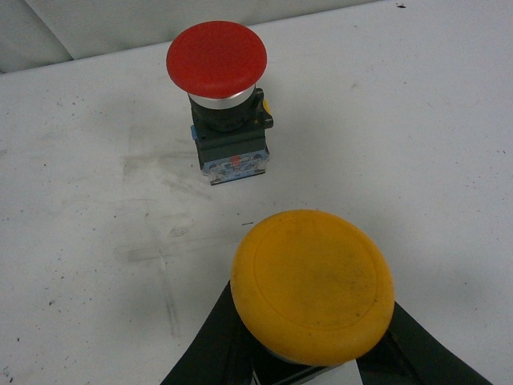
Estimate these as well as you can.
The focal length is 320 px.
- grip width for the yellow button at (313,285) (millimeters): 35
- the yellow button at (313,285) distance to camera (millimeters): 67
